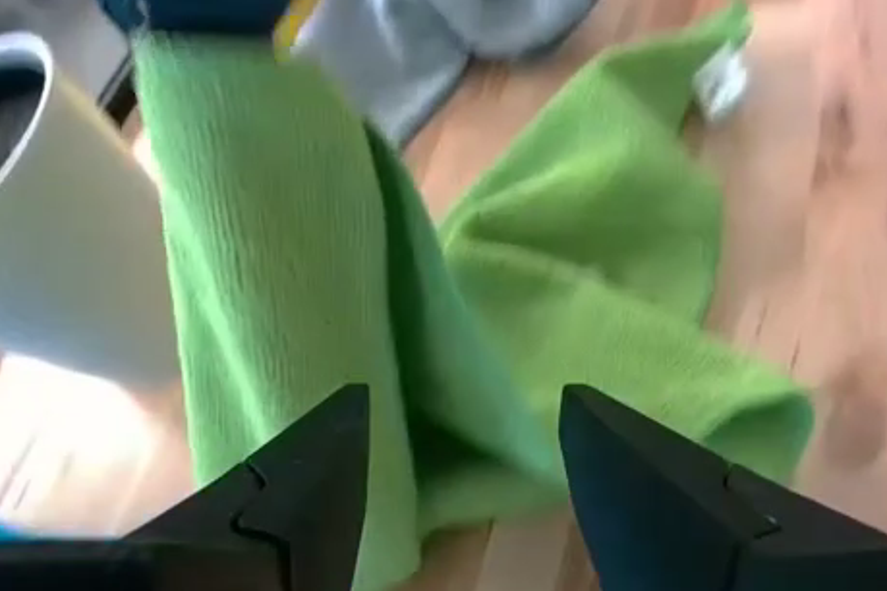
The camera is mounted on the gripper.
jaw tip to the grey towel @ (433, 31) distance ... 30.5 cm.
